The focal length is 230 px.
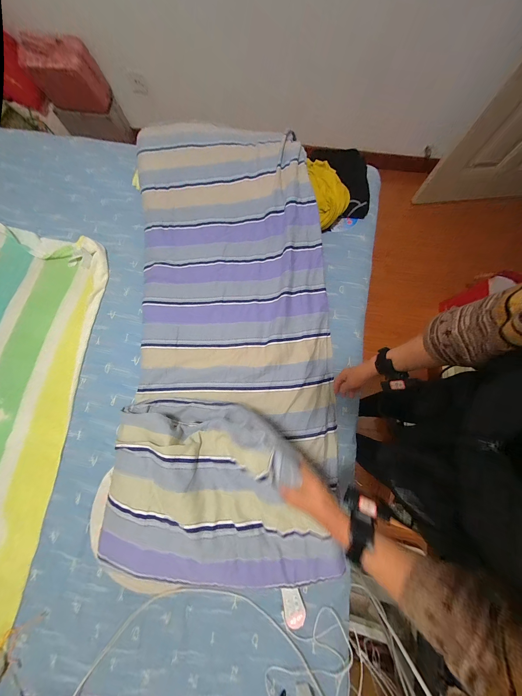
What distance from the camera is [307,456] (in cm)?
62.0

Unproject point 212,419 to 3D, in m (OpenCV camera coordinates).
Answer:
(-0.133, 0.196, 0.623)

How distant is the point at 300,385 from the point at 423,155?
2.056 metres

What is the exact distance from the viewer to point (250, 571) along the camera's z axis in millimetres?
514

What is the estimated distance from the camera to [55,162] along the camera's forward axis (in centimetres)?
94.5

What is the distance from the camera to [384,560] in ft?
1.051

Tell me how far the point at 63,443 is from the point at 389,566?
0.893 m

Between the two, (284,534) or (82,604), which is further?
(82,604)

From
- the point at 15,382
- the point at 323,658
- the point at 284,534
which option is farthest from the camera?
the point at 15,382

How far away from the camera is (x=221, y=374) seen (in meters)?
0.682

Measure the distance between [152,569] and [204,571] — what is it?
0.434 ft

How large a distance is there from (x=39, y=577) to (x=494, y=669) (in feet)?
3.296

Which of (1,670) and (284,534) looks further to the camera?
(1,670)

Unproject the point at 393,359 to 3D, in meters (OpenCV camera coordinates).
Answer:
(0.280, 0.025, 0.478)

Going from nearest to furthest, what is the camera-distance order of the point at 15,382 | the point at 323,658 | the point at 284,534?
the point at 284,534, the point at 323,658, the point at 15,382

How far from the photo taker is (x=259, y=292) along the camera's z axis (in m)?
0.732

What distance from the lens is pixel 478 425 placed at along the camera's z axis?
36.9cm

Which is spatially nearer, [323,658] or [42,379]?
[323,658]

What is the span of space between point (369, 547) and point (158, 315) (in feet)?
2.459

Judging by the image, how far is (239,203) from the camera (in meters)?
0.773

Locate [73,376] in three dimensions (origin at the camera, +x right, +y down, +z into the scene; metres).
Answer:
(-0.616, 0.093, 0.744)

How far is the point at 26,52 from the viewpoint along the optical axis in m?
1.131

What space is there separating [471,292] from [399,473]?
1.194 metres
